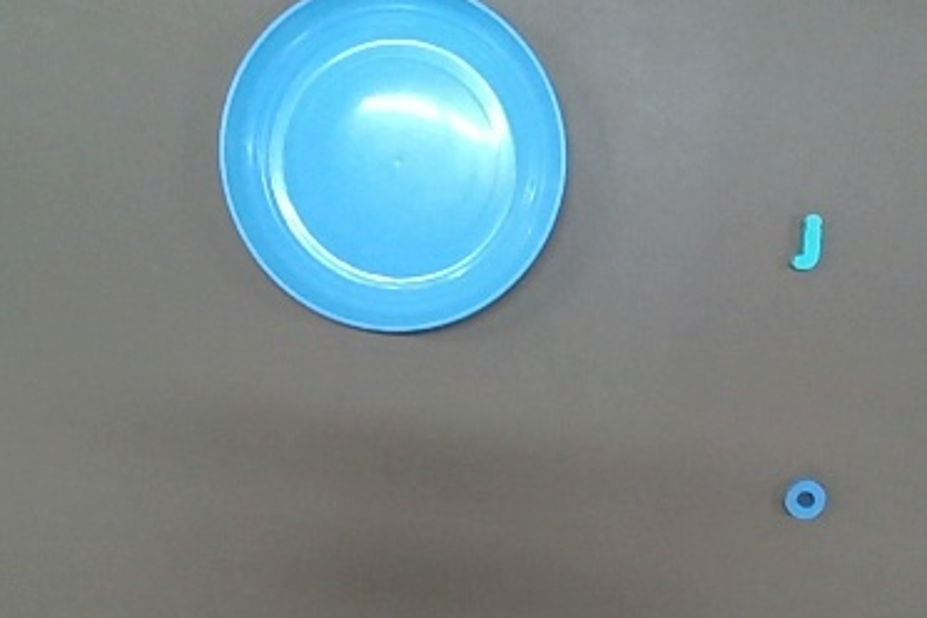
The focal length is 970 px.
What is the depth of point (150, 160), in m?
0.575
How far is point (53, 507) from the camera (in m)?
0.611
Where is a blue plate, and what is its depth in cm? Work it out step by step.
Position in the image: (392, 115)
Opposite edges: (220, 154), (564, 154)
Size in pixels = 564 - 220 = 344 px
Real size ≈ 19.7 cm
Distance from the camera = focal length · real size / size in pixels = 970 · 19.7 / 344 = 55.5 cm
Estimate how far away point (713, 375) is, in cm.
59.5
